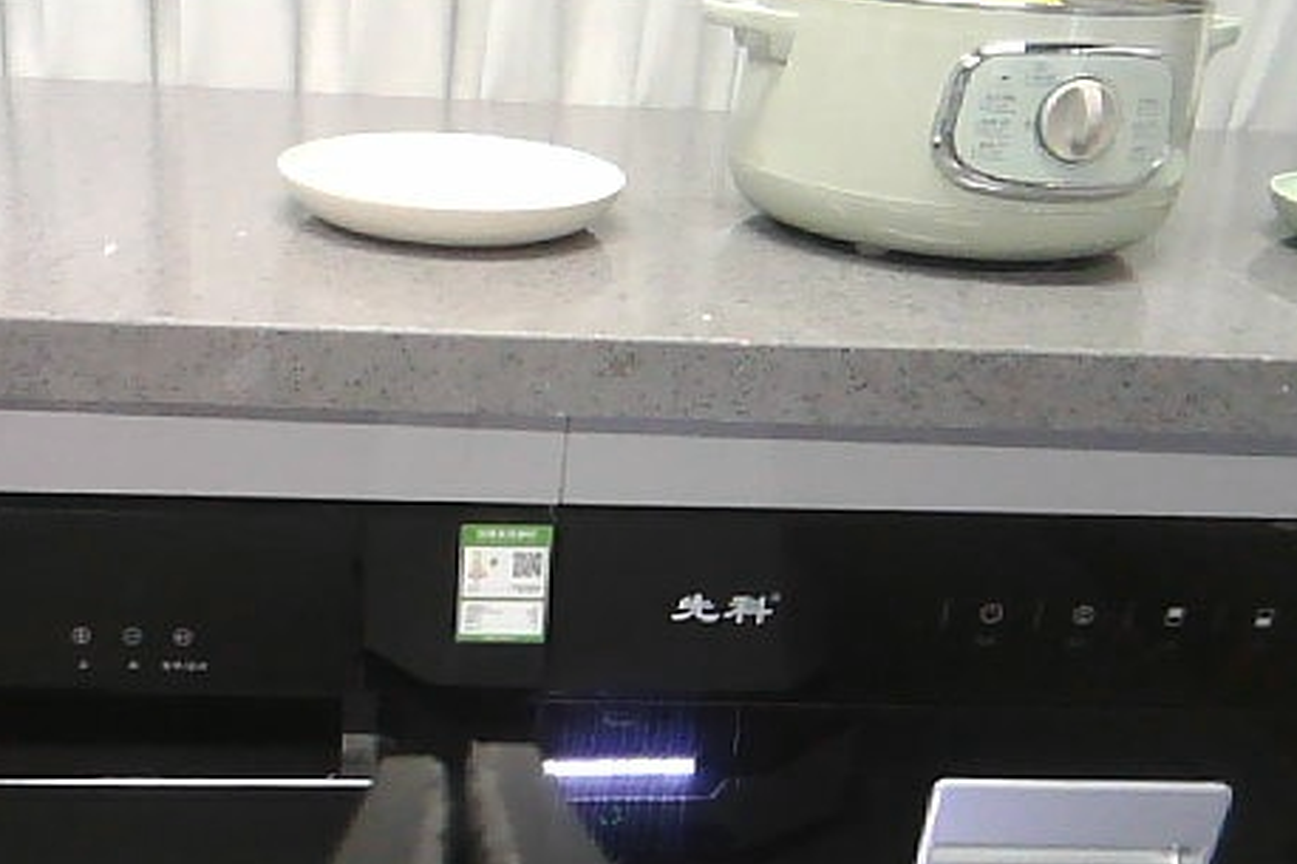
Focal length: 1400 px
Would the pot make it through a 0.05 metres-wide passage? -> no
